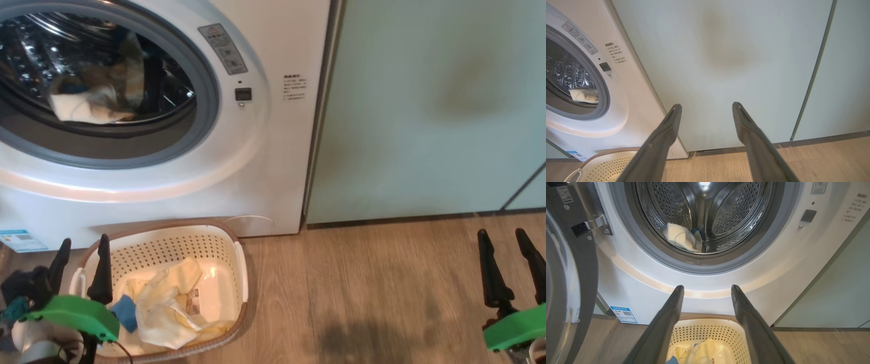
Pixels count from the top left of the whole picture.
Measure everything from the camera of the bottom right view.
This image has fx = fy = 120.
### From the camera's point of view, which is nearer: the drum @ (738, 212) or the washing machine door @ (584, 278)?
washing machine door

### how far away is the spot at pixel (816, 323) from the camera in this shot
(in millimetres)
470

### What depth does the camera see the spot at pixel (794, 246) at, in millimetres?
266

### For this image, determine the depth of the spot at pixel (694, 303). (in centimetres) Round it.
38

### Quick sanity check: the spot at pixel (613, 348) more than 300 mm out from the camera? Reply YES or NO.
YES

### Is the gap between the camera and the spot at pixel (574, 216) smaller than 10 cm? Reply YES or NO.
NO

